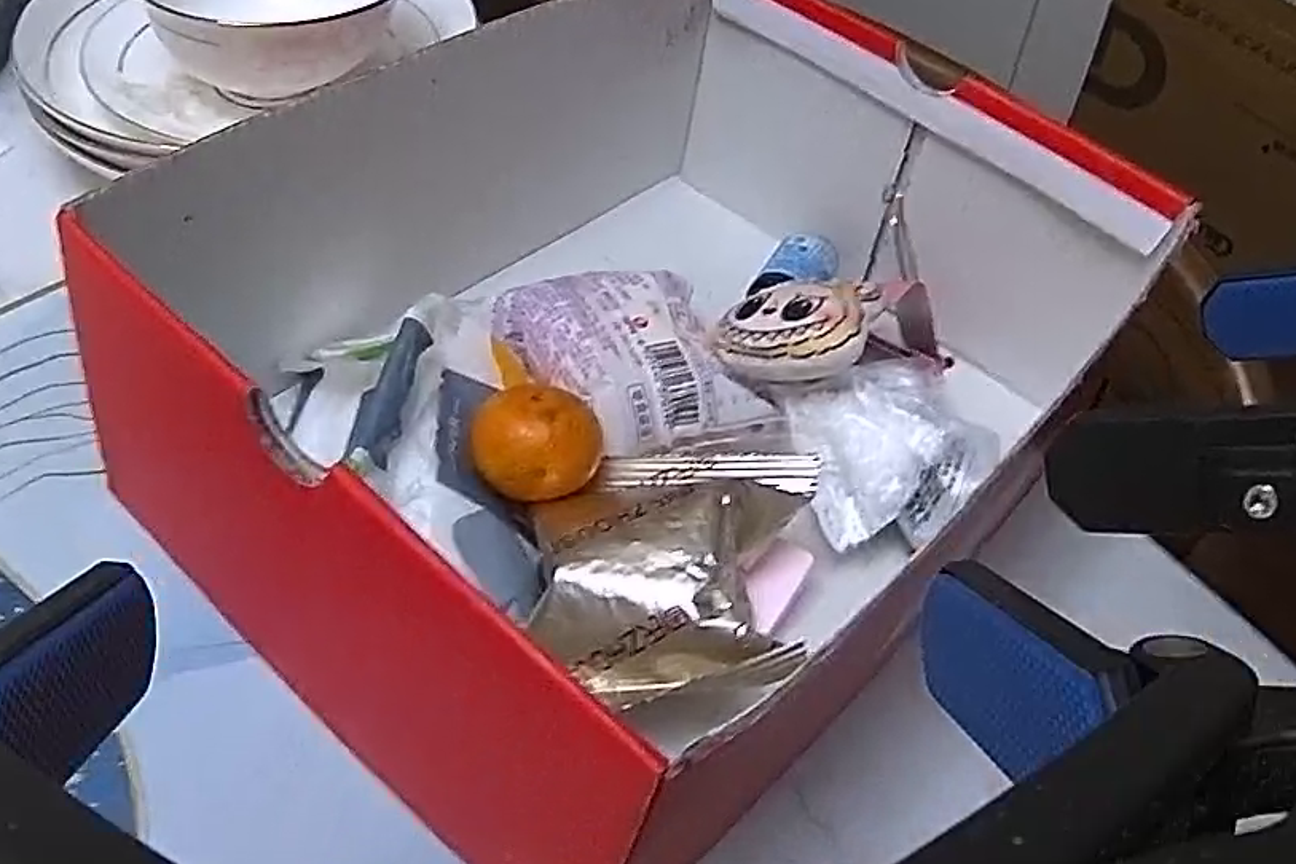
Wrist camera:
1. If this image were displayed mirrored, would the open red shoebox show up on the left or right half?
Right
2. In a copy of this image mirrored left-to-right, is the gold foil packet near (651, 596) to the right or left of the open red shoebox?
Left
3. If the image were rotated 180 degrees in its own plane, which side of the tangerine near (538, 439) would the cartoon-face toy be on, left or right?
Left
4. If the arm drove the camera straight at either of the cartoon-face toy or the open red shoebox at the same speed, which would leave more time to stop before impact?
The cartoon-face toy
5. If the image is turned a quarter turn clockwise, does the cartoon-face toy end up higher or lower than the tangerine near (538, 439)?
Lower
